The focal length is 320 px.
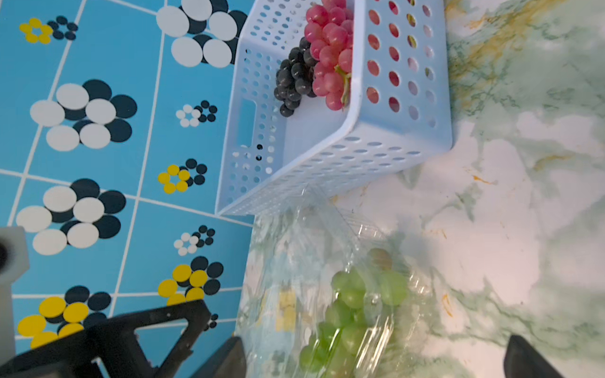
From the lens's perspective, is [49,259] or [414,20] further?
[49,259]

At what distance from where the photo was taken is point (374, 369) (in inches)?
8.50

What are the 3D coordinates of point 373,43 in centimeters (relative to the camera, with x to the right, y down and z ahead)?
(3.8, -7.0, 15.7)

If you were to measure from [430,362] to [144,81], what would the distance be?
561 mm

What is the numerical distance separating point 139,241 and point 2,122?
22.7 centimetres

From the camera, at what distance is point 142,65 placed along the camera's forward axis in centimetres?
55.7

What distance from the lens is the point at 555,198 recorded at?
4.99 inches

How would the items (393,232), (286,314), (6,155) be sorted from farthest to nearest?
1. (6,155)
2. (286,314)
3. (393,232)

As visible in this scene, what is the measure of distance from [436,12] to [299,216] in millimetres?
246

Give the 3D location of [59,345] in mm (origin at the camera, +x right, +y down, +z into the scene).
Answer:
(-147, 90, 238)

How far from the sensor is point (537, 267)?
0.131 metres

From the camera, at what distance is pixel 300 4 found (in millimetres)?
405

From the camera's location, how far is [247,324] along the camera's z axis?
1.651 feet

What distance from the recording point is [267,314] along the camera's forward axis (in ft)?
1.429

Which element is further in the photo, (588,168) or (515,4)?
(515,4)

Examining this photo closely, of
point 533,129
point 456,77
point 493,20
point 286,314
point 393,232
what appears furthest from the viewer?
point 286,314

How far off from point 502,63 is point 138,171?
0.557 metres

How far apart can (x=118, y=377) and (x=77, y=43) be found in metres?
0.467

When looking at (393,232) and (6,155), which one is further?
(6,155)

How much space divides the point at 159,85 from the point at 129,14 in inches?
4.07

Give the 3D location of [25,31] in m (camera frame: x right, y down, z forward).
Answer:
(-0.370, -0.203, 0.512)

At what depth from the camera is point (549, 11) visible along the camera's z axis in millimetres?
138

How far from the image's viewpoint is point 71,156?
54.5 cm
